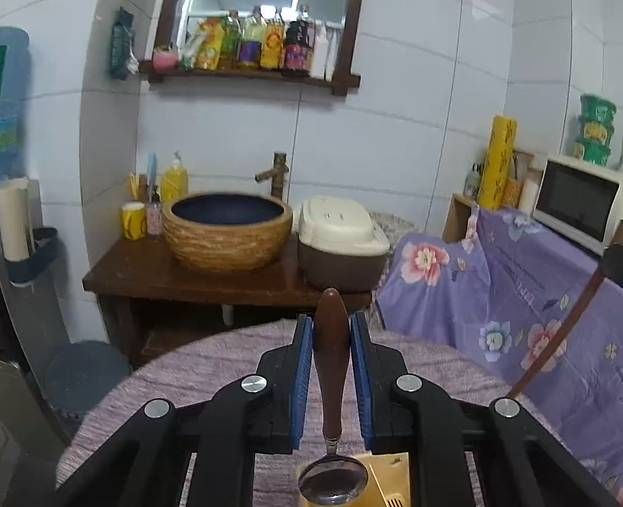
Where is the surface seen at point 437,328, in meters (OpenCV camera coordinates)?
(0.355, 0.216, 0.841)

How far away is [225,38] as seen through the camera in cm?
84.7

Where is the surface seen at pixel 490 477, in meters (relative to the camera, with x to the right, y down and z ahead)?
(0.039, 0.051, 0.050)

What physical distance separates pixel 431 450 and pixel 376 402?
0.022 metres

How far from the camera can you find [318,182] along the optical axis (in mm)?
1189

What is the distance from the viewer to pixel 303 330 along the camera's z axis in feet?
0.359

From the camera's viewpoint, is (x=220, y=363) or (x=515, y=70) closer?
(x=220, y=363)

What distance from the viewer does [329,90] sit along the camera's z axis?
1049 mm

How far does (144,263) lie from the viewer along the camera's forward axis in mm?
839

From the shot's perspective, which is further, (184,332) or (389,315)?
(184,332)

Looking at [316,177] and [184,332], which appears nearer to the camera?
[184,332]

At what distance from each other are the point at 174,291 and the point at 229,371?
1.069 ft

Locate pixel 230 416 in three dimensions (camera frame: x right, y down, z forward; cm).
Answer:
(-2.0, 3.9, 6.8)

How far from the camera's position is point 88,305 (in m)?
0.808

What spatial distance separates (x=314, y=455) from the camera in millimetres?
388

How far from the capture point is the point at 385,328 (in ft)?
2.754

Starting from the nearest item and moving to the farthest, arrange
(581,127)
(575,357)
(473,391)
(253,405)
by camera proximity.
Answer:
(253,405), (473,391), (575,357), (581,127)

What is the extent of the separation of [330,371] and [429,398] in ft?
0.182

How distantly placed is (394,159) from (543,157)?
23.23 inches

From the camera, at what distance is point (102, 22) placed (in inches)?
21.27

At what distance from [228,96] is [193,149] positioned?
0.752 feet

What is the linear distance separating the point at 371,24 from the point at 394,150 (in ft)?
1.681

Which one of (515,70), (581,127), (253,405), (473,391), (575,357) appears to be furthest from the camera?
(515,70)
